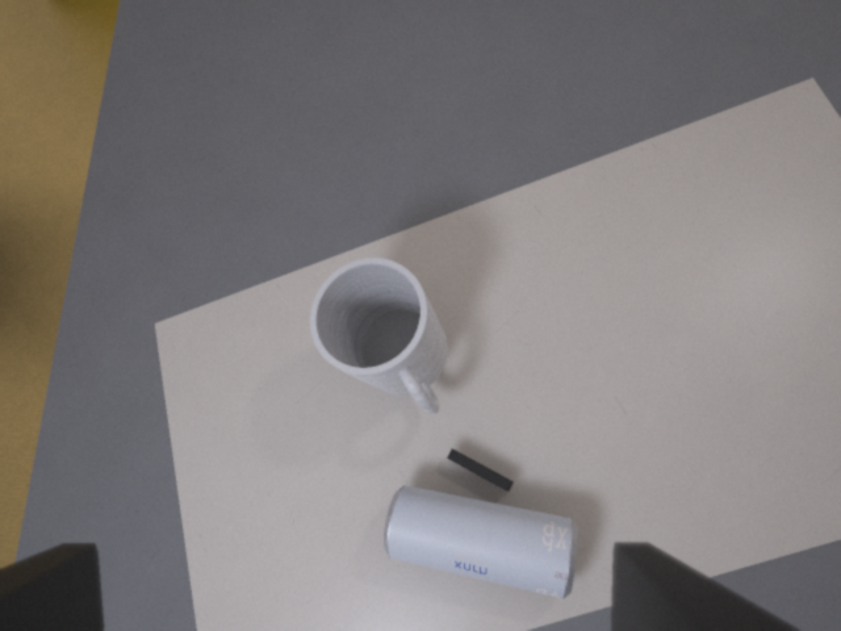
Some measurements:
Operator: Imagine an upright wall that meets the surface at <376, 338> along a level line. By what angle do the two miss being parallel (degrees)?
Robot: 89
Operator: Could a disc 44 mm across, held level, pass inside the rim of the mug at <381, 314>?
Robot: Yes
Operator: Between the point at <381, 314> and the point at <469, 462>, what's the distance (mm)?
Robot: 146
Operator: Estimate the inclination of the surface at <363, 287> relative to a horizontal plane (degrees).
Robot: 89
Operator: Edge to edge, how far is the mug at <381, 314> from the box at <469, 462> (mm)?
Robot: 33
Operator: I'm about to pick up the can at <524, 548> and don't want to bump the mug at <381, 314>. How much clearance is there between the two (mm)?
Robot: 58
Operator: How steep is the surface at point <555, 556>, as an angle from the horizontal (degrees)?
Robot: 3
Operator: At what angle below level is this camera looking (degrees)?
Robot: 69
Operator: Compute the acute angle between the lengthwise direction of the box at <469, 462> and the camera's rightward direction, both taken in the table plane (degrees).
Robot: 28
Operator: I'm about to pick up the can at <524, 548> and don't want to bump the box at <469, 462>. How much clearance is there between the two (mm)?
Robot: 11
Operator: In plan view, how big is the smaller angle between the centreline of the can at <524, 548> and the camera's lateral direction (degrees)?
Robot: 11
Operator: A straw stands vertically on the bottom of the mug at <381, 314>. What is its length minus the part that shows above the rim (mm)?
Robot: 104
